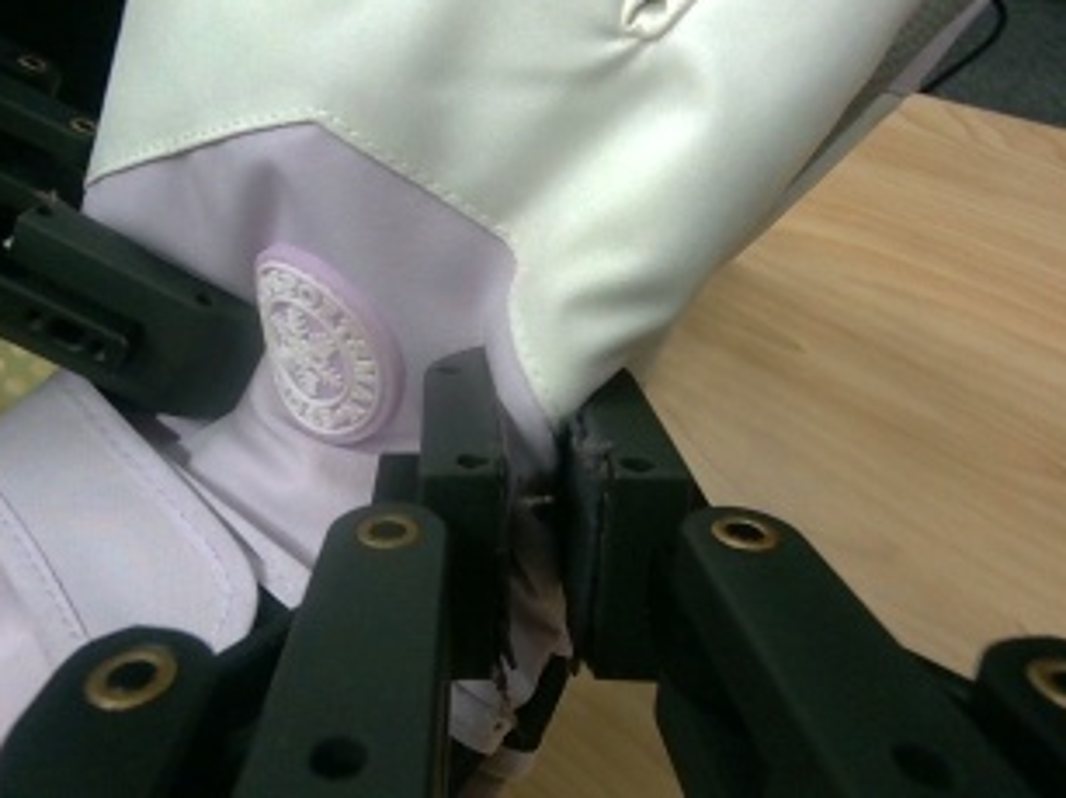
What does the round embossed badge measure lengthwise (cm)? Just the number. 2.9
How far into the scene is the round embossed badge, counting from the camera (cm)? Just the number. 10.9
